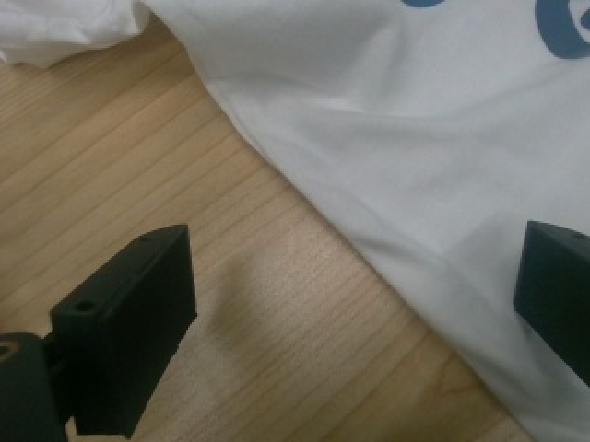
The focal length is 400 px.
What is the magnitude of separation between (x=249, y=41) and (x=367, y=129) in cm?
4.5

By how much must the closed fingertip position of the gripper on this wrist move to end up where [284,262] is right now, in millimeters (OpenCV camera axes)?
(-18, 5, 1)

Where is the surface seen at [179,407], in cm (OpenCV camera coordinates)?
(-3.0, 4.9, 10.6)

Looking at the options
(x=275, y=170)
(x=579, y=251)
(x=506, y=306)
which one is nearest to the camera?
(x=579, y=251)

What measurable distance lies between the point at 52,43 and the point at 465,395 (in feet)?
0.578

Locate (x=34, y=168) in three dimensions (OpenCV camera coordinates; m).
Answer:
(-0.086, -0.017, 0.134)

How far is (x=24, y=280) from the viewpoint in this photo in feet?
0.403

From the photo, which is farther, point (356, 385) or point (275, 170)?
point (275, 170)

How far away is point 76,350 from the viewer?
62 mm

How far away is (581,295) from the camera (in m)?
0.069

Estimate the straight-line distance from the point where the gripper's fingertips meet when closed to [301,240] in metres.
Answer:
0.014

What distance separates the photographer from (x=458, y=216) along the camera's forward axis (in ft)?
0.356

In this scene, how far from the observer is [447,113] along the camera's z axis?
0.118 meters

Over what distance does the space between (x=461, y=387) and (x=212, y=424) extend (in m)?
0.064

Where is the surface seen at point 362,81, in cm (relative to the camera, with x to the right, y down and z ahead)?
(2.1, -4.4, 12.4)

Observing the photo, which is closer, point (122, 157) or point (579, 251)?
point (579, 251)

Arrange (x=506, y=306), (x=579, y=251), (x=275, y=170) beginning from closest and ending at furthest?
(x=579, y=251) < (x=506, y=306) < (x=275, y=170)

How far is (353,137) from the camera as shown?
0.120 meters

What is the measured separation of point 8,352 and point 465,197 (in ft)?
0.347

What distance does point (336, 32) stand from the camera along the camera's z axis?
120 mm

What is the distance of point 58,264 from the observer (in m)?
0.123

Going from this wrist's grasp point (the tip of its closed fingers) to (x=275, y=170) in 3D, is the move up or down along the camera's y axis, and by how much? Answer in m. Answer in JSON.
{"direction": "up", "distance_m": 0.022}

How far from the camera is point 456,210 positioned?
0.109 meters

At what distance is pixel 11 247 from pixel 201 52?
0.085m

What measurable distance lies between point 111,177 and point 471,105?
113 mm

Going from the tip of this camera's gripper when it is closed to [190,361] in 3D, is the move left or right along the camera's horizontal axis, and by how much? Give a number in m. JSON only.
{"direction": "left", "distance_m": 0.044}

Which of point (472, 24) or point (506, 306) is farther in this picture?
point (472, 24)
